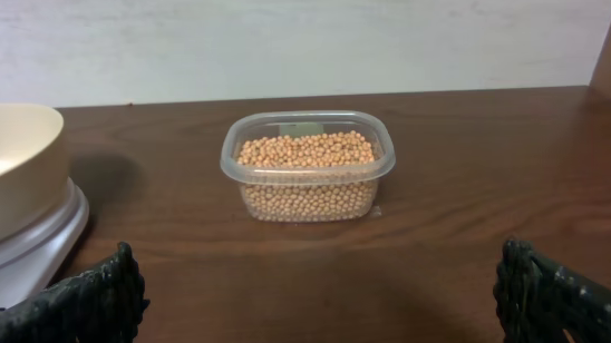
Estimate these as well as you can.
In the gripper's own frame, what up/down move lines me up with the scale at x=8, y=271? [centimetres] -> 12.6 down
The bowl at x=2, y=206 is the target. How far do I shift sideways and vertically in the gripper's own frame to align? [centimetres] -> 22.5 left / 7.1 down
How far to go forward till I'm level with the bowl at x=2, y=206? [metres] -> 0.146
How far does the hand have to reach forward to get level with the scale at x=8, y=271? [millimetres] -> 140
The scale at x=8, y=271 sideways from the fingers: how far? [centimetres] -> 23.6 left
